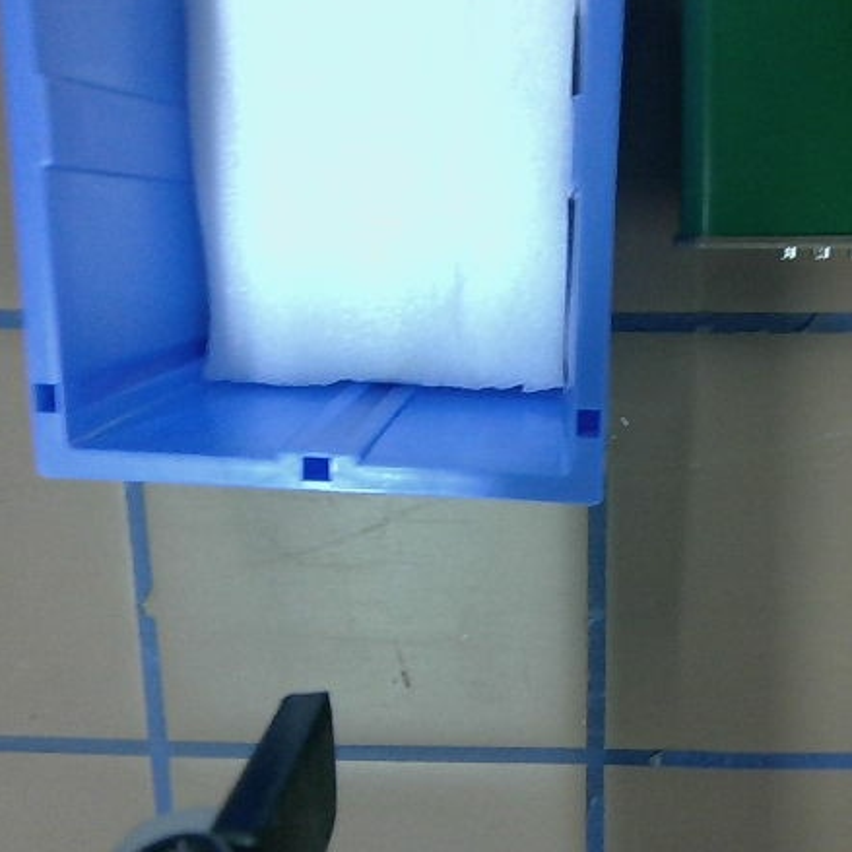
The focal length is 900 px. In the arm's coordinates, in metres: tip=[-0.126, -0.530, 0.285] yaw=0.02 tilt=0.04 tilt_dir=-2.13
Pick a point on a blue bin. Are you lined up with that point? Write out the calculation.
Blue bin: pixel (92, 16)
Going straight down, the gripper lands at: (579, 487)
Offset right in the picture ≈ -0.174 m
Offset up in the picture ≈ 0.170 m
Picture right, in the arm's axes = (cos(yaw), sin(yaw)) = (cos(0.02), sin(0.02)) = (1.000, 0.020)
Picture up, in the arm's axes = (-sin(yaw), cos(yaw)) = (-0.020, 1.000)
Move = offset right × picture right + offset up × picture up = -0.174 × (1.000, 0.020) + 0.170 × (-0.020, 1.000) = (-0.177, 0.167) m
Goal = tip + move = (-0.126, -0.530) + (-0.177, 0.167) = (-0.303, -0.363) m
Length of the move = √((-0.177)² + 0.167²) = 0.243 m
Lined up (within 0.02 m)? 0.243 ≥ 0.02, so no
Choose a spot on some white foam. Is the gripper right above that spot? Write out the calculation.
White foam: pixel (381, 105)
Going straight down, the gripper lands at: (579, 487)
Offset right in the picture ≈ -0.083 m
Offset up in the picture ≈ 0.148 m
Picture right, in the arm's axes = (cos(yaw), sin(yaw)) = (cos(0.02), sin(0.02)) = (1.000, 0.020)
Picture up, in the arm's axes = (-sin(yaw), cos(yaw)) = (-0.020, 1.000)
Move = offset right × picture right + offset up × picture up = -0.083 × (1.000, 0.020) + 0.148 × (-0.020, 1.000) = (-0.086, 0.146) m
Goal = tip + move = (-0.126, -0.530) + (-0.086, 0.146) = (-0.212, -0.384) m
Length of the move = √((-0.086)² + 0.146²) = 0.169 m
Lined up (within 0.02 m)? 0.169 ≥ 0.02, so no
